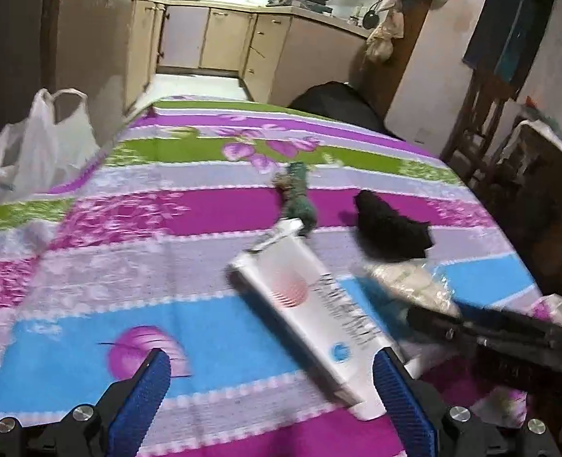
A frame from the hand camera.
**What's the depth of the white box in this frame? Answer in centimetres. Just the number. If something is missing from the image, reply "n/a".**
17.5

